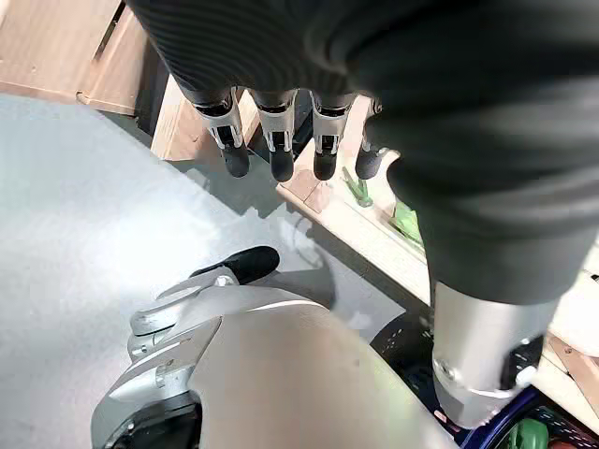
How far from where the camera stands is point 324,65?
68mm

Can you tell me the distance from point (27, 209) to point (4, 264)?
0.405 ft

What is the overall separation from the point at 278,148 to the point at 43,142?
2.269 feet

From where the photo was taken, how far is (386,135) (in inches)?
2.42

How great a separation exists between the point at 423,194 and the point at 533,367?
5.1cm

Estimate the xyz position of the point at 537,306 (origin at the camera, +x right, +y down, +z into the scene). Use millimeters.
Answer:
(48, 13, 60)

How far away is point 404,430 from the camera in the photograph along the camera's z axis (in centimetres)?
10.8

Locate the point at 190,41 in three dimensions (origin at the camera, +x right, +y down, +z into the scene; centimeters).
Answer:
(-2.7, -4.7, 6.9)

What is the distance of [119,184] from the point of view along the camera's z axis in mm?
623

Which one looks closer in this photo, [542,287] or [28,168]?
[542,287]

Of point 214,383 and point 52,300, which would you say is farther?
point 52,300

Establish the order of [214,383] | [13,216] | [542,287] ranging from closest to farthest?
[542,287], [214,383], [13,216]

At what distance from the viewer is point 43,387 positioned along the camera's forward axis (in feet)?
2.02

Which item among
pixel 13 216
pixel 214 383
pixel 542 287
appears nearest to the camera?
pixel 542 287

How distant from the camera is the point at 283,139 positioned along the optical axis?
169 millimetres

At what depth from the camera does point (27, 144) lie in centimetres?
59.6

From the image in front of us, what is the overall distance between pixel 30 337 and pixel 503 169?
854mm

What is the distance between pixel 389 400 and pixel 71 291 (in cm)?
72.8

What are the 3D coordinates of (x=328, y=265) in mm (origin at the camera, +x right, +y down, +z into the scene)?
(52, 56, 688)

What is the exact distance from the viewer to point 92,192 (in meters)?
0.62

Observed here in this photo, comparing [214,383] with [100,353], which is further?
[100,353]

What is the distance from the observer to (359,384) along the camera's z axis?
12.2cm

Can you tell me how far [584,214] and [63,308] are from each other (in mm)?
809
